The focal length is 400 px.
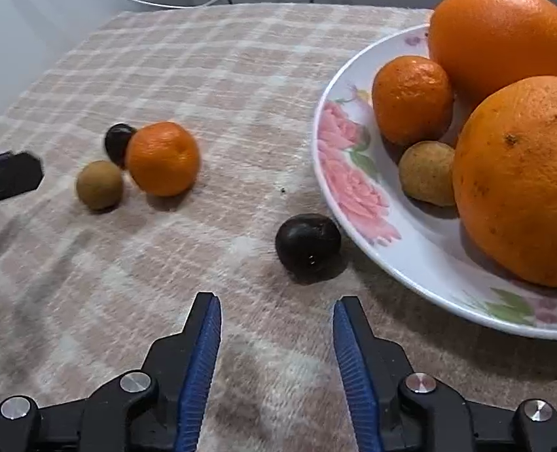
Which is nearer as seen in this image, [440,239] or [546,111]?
[546,111]

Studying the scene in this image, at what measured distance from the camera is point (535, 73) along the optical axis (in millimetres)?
125

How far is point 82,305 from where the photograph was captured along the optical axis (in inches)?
6.67

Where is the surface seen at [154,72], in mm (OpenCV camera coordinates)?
(-98, -120, 293)

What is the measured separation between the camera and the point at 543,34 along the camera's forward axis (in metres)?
0.119

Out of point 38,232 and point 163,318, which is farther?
point 38,232

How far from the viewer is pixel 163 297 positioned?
163mm

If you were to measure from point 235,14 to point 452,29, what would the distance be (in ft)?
0.782

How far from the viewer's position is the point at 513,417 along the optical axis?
2.74 inches

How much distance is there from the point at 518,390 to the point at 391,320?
52mm

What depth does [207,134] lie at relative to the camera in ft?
0.746

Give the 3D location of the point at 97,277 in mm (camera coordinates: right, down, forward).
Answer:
(-86, 25, 178)

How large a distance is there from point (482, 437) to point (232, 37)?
30.7 centimetres

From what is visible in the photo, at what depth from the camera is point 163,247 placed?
0.181 m

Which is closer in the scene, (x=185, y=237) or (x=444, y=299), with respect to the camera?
(x=444, y=299)

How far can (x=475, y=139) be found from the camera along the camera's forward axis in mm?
112

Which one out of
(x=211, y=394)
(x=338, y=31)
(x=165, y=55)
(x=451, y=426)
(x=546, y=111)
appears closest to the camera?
(x=451, y=426)

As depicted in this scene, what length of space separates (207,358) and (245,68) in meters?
0.216

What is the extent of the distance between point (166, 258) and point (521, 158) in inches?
5.73

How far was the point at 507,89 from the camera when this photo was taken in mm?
111

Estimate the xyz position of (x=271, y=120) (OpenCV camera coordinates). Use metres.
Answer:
(-0.004, -0.059, 0.220)

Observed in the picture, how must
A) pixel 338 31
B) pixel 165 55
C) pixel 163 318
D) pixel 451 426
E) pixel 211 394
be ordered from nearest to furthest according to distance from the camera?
pixel 451 426
pixel 211 394
pixel 163 318
pixel 338 31
pixel 165 55

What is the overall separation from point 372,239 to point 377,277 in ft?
0.100
